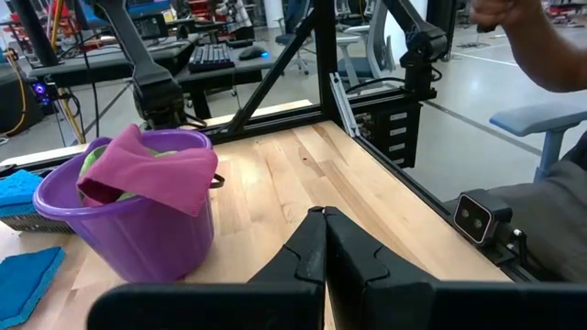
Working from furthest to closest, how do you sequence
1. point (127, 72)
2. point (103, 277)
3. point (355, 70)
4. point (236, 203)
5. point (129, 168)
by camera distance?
point (355, 70)
point (127, 72)
point (236, 203)
point (103, 277)
point (129, 168)

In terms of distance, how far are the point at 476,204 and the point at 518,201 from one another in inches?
17.88

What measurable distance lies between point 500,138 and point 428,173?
0.754 m

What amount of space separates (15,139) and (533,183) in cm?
479.4

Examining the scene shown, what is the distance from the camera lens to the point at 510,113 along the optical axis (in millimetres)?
762

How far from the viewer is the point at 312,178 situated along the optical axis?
1.610 ft

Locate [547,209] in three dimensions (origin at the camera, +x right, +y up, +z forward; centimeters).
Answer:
(52.5, -8.6, 61.5)

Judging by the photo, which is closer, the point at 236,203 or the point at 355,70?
the point at 236,203

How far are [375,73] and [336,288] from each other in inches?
89.94

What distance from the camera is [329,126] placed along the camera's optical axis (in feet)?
2.184

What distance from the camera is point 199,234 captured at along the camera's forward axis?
327mm

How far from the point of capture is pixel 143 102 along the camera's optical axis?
0.553 meters

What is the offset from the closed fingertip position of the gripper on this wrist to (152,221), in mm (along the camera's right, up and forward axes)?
(-142, -30, 161)

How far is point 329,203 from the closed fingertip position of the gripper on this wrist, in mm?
323

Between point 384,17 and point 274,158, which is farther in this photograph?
point 384,17

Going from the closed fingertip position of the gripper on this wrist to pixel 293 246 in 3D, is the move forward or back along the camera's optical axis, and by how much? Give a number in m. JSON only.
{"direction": "back", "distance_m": 0.035}

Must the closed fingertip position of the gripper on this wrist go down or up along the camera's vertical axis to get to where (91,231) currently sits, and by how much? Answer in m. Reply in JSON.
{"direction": "down", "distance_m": 0.035}

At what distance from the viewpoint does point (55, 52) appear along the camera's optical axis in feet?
3.295

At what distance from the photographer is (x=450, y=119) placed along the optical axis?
8.274 ft

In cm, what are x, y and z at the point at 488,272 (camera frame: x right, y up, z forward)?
(19.5, -10.6, 29.8)

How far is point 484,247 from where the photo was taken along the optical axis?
0.317 m

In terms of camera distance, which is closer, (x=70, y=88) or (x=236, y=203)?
(x=236, y=203)

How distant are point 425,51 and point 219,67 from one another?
2.207 feet

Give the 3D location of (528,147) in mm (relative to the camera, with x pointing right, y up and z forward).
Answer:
(1582, 145, 2001)

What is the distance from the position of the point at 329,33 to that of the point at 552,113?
0.604 m

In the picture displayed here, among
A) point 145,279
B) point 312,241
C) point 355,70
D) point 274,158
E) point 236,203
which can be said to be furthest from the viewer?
point 355,70

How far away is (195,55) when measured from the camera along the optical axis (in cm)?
113.5
